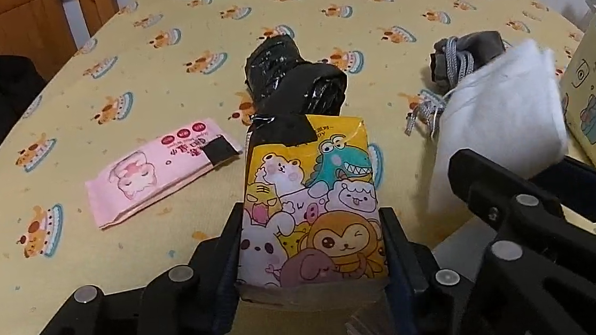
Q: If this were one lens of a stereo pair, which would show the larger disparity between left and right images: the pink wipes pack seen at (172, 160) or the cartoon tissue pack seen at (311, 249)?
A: the cartoon tissue pack
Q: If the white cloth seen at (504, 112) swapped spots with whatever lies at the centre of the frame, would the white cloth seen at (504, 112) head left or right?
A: left
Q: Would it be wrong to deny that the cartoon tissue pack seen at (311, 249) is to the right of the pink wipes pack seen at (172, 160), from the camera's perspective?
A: yes
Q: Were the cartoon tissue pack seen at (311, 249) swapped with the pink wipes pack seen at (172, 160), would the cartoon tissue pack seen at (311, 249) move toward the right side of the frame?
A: no
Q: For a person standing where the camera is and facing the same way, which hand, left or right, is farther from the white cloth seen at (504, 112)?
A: left
